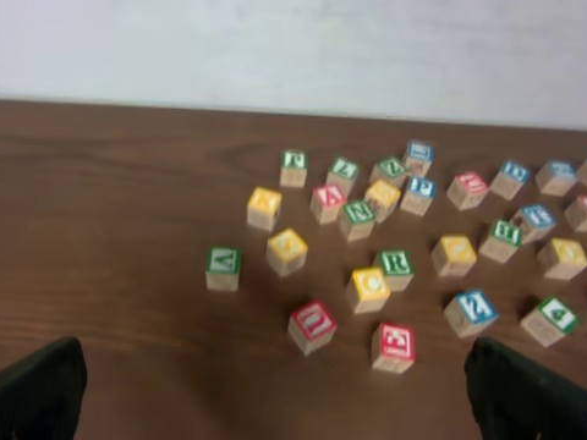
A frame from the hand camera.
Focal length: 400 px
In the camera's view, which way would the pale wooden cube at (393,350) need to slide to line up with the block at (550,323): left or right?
right
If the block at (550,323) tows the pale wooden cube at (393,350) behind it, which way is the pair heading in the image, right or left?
right
